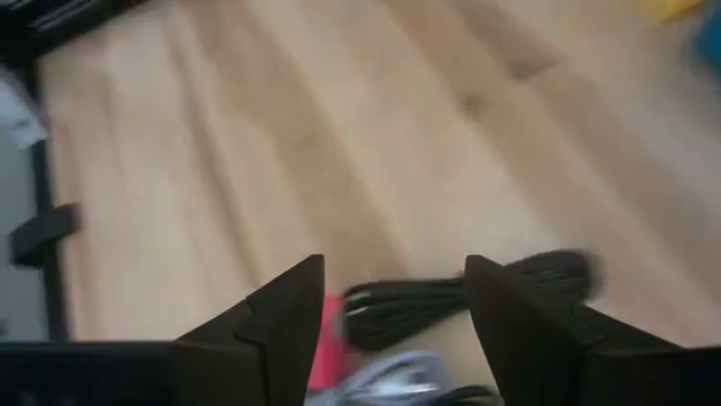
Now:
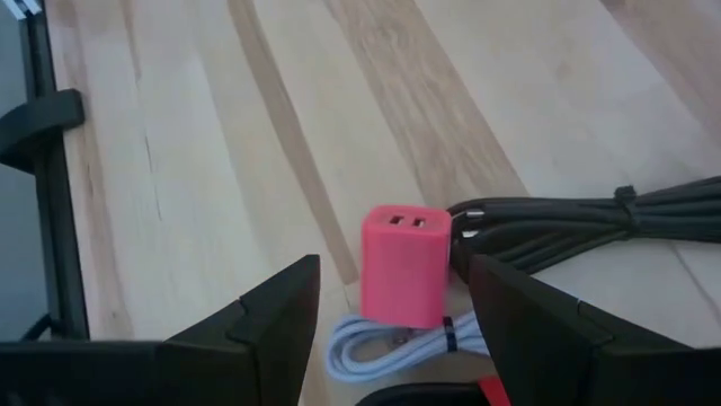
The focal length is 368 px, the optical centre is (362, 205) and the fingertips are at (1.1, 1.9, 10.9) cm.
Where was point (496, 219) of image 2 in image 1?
[371, 300]
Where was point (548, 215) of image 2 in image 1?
[407, 296]
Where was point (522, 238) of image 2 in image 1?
[390, 314]
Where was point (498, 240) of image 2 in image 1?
[374, 317]
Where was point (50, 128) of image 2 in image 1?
[50, 237]
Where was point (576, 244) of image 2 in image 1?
[430, 315]
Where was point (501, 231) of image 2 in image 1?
[377, 310]
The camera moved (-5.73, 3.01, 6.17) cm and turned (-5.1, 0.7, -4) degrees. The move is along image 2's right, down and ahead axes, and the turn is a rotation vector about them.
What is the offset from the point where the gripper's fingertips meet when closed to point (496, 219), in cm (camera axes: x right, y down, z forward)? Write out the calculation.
Match in image 1: (371, 300)
Lens distortion: small
Corrected for the turn = (371, 300) rotated by (5.1, -0.7, 4) degrees = (361, 266)
Shift in x = 361 − 496 = -135 px
Pixels from centre = 361 − 362 = -1 px
Depth = (focal length × move right − pixels from centre × move ahead) ÷ shift = (368 × (-5.73) − (-1) × 6.17) ÷ (-135) = (-2108.64 − (-6.17)) ÷ (-135) = -2102.47 ÷ (-135) = 15.6 cm
Right of the camera = (x − centre x) × depth ÷ focal length = (496 − 362) × 15.6 ÷ 368 = 5.7 cm
Down from the camera = (y − centre y) × depth ÷ focal length = (219 − 205) × 15.6 ÷ 368 = 0.6 cm
From the fingertips = (right, down, depth) − fingertips = (5.7, 0.6, 15.6) − (1.1, 1.9, 10.9) = (4.6, -1.3, 4.7) cm
Would closing now pinch that exact spot? no
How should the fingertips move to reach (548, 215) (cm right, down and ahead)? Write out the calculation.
Match in image 1: (407, 296)
Lens distortion: small
Corrected for the turn = (407, 296) rotated by (5.1, -0.7, 4) degrees = (396, 265)
Shift in x = 396 − 548 = -152 px
Pixels from centre = 396 − 362 = 34 px
Depth = (focal length × move right − pixels from centre × move ahead) ÷ shift = (368 × (-5.73) − 34 × 6.17) ÷ (-152) = (-2108.64 − 209.78) ÷ (-152) = -2318.42 ÷ (-152) = 15.3 cm
Right of the camera = (x − centre x) × depth ÷ focal length = (548 − 362) × 15.3 ÷ 368 = 7.7 cm
Down from the camera = (y − centre y) × depth ÷ focal length = (215 − 205) × 15.3 ÷ 368 = 0.4 cm
From the fingertips = (right, down, depth) − fingertips = (7.7, 0.4, 15.3) − (1.1, 1.9, 10.9) = (6.6, -1.5, 4.4) cm
Would closing now pinch that exact spot? no
